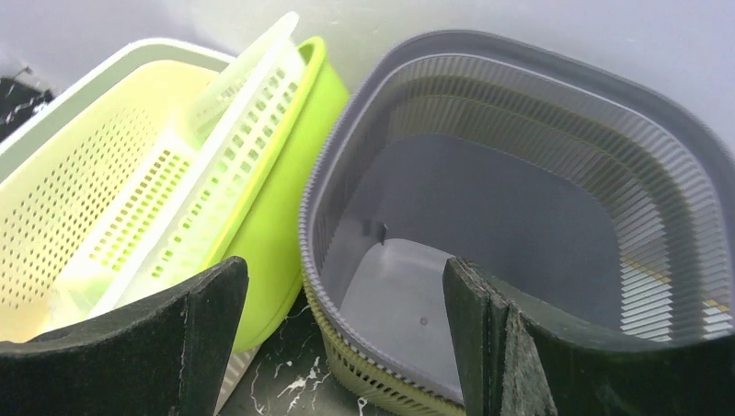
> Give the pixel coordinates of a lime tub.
x=280, y=213
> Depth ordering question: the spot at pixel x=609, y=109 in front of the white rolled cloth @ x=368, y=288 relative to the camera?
This image doesn't seem to have a white rolled cloth in it.
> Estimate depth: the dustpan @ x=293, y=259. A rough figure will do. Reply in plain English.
I can't spot any dustpan.
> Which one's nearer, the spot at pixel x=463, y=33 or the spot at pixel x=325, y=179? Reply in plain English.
The spot at pixel x=325, y=179, I think.
